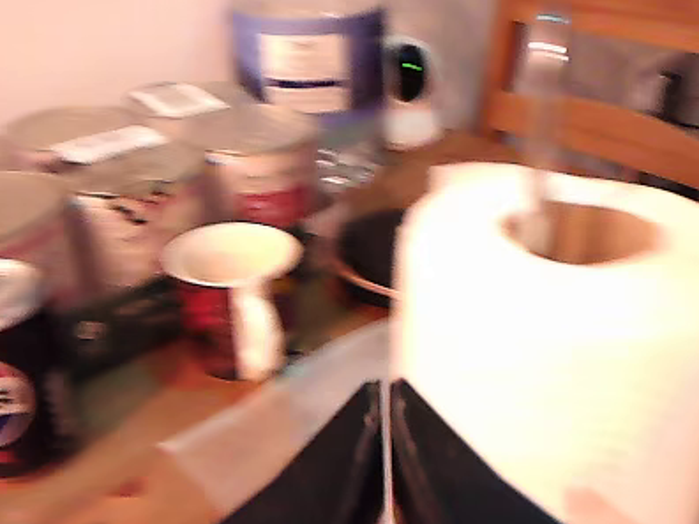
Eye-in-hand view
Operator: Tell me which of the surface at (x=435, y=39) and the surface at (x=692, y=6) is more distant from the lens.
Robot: The surface at (x=435, y=39).
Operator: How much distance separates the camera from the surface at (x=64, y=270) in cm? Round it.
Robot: 52cm.
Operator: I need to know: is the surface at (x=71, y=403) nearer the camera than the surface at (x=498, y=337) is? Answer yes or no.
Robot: No.
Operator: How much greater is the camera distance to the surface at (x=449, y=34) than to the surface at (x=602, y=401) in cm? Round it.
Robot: 82cm.
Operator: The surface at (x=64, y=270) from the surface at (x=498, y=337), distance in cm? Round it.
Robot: 39cm.
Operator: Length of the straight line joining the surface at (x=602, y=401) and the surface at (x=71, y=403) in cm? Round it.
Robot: 37cm.
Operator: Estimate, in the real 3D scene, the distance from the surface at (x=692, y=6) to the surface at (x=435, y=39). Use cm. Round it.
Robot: 32cm.
